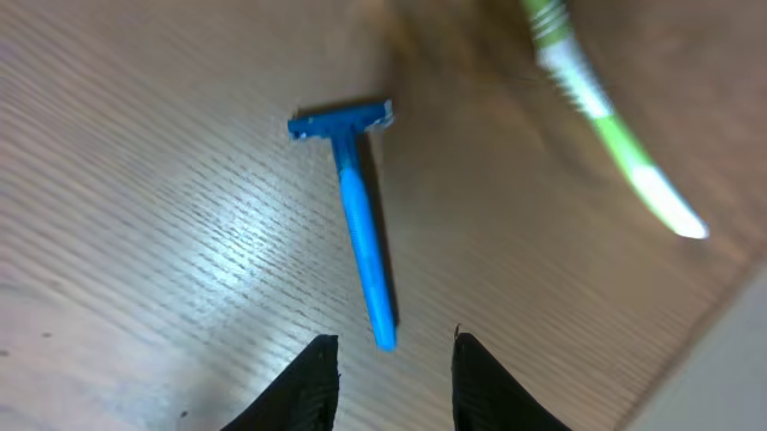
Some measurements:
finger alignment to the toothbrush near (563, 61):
Right by 3 inches and up by 2 inches
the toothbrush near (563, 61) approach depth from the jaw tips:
4 inches
